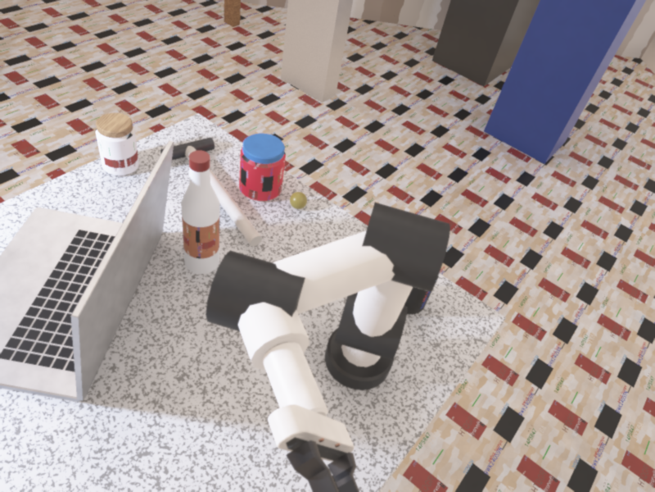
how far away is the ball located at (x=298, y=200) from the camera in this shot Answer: 41.5 inches
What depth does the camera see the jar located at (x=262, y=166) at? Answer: 39.8 inches
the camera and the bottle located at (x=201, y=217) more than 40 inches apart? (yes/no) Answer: no
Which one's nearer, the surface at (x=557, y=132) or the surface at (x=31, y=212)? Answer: the surface at (x=31, y=212)
